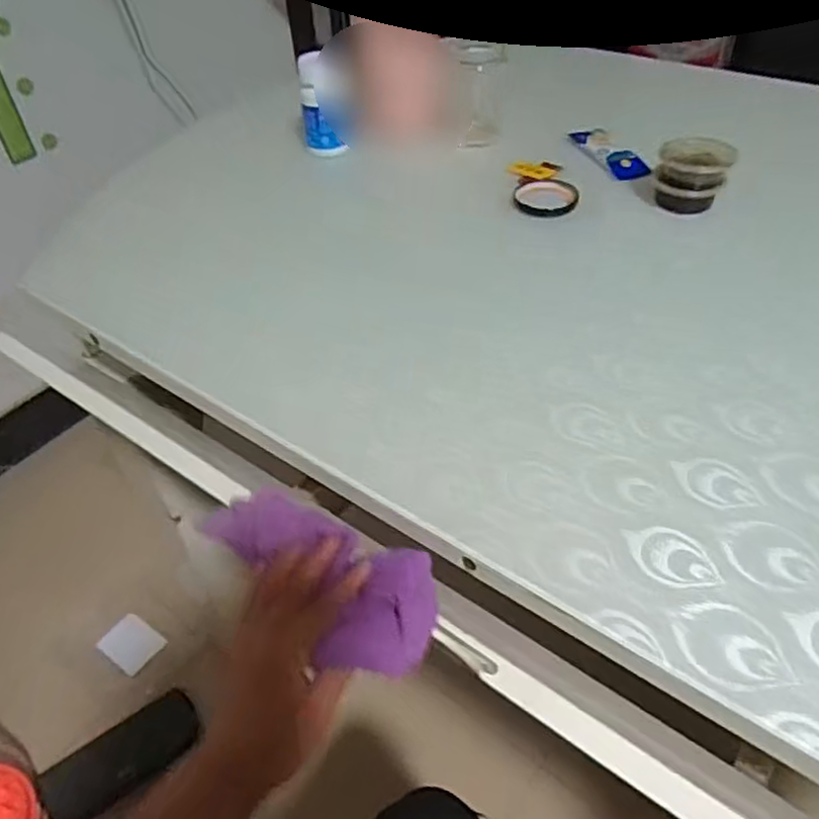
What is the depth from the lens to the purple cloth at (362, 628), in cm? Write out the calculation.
Edges: (202, 525), (435, 628)
Real span parallel to the image plane: about 16.6 cm
Apparent span = sqrt((435 - 202)^2 + (628 - 525)^2) = 255 px
Focal length: about 680 px
Distance from the camera = focal length * real span / apparent span = 680 * 16.6 / 255 = 44.3 cm
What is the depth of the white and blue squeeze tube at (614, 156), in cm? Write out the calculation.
Edges: (581, 130), (639, 179)
Real span parallel to the image plane: about 8.6 cm
Apparent span = sqrt((639 - 581)^2 + (179 - 130)^2) = 76 px
Distance from the camera = focal length * real span / apparent span = 680 * 8.6 / 76 = 76.9 cm
